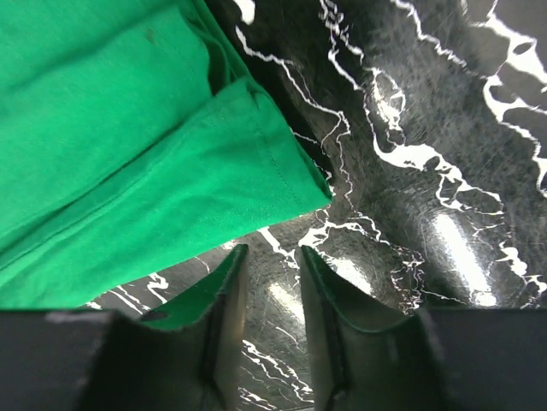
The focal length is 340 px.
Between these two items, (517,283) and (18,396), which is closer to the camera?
(18,396)

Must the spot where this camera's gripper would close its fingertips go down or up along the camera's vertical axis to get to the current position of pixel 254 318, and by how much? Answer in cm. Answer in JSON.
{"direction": "down", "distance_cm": 7.3}

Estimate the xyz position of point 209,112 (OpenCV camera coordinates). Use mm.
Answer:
(-32, -46, 160)

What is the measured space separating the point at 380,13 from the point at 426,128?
5.9 centimetres

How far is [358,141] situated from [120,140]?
0.131 m

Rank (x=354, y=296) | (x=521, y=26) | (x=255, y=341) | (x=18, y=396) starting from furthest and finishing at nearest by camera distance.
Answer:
1. (x=255, y=341)
2. (x=521, y=26)
3. (x=354, y=296)
4. (x=18, y=396)

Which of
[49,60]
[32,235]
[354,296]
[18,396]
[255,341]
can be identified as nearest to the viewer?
[18,396]

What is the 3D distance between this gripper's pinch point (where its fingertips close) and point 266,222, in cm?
5.4

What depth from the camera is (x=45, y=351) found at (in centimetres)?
3.2

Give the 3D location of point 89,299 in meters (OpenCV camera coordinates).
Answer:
(-0.158, 0.076, 0.280)

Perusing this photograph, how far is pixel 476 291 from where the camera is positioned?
23.3 centimetres

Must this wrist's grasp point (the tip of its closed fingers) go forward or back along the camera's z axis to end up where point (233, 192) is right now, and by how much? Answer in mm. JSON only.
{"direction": "forward", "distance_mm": 46}

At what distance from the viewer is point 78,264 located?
0.847 ft

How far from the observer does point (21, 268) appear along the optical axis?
253mm

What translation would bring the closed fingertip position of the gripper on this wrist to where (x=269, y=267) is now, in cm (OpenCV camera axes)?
(-0.3, 2.3, 9.3)

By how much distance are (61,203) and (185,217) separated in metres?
0.085

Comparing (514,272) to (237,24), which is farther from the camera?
(514,272)

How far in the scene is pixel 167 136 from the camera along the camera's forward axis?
17.9 cm

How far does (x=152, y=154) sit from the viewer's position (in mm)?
185

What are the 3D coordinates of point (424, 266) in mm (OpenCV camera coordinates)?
(99, 39, 224)

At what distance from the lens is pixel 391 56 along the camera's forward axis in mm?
150

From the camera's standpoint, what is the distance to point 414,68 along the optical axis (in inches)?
5.98

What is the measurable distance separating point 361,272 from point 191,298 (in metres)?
0.170

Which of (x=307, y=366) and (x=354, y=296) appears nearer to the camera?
(x=354, y=296)

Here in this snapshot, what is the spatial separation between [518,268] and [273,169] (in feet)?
0.572

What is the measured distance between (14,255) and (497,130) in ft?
1.072

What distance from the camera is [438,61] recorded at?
0.149 meters
